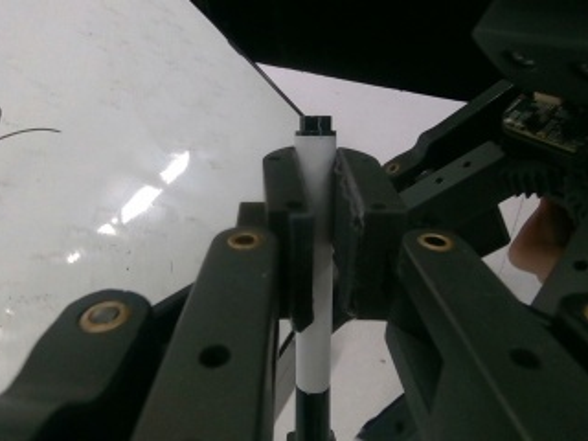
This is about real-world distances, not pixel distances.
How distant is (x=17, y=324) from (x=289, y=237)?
0.456ft

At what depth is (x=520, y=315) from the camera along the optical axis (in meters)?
0.06

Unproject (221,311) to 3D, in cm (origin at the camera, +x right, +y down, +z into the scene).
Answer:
(-1.1, 1.4, 6.2)

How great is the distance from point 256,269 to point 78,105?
0.18 metres

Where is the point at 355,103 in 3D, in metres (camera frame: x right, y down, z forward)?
(0.067, -0.127, 0.433)

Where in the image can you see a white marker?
(316, 184)

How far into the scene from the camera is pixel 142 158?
0.682 feet

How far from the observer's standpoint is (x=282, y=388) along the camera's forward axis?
227 millimetres

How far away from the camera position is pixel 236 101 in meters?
0.25

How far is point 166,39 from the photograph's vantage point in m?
0.24

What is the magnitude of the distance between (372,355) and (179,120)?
0.583 ft

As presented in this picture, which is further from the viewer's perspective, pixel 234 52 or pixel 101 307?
pixel 234 52

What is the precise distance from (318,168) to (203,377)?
7.0cm

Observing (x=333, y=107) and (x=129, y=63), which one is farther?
(x=333, y=107)

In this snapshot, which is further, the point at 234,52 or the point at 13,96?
the point at 234,52

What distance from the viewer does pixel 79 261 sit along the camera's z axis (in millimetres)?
178

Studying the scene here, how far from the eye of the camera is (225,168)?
0.757 ft

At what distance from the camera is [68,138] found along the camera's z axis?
0.19m
